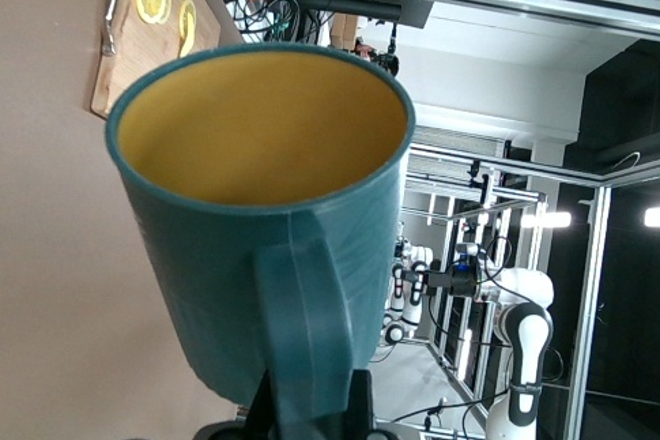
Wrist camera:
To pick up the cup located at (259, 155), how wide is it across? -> I'd say 6.4 cm.
